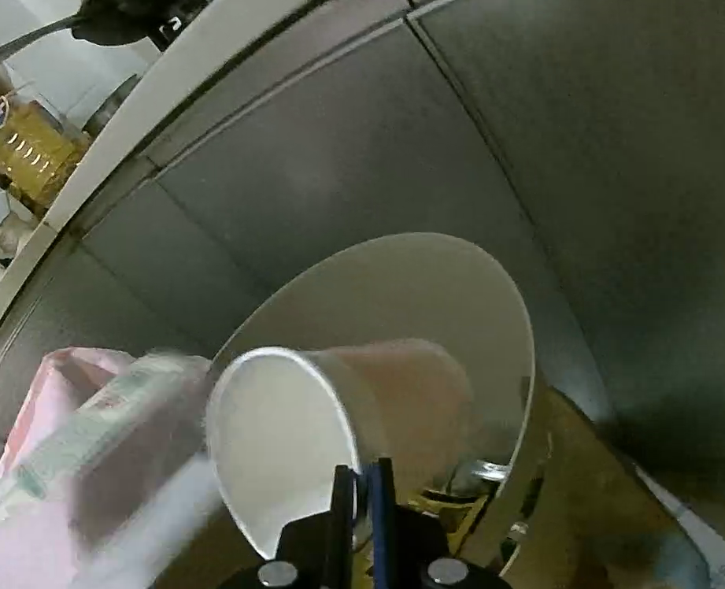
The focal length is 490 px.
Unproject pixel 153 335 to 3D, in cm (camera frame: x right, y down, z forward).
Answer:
(-40.5, 7.1, 87.8)

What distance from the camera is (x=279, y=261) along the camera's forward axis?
54.9cm

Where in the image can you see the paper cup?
(327, 421)

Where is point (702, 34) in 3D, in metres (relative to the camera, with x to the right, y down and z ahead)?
(0.172, -0.142, 0.178)

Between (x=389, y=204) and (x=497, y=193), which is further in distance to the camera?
(x=389, y=204)

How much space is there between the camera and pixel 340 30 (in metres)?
0.286

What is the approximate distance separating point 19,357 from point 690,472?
1067 mm

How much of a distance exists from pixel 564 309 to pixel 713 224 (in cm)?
16.4

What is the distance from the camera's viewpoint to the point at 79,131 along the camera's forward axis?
0.938 m

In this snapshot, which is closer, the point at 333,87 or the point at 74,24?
the point at 333,87

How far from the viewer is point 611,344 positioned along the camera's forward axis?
0.407m

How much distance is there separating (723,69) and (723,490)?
22.70 inches

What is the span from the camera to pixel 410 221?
40.5 centimetres

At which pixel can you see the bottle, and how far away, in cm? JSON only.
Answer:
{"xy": [36, 156], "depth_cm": 86.2}

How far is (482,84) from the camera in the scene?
0.275 meters

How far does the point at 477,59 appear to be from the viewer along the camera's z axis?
10.33 inches

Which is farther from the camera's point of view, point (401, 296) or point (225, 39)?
point (225, 39)

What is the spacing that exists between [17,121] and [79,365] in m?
0.747

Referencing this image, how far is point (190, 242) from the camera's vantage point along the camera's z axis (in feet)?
1.980
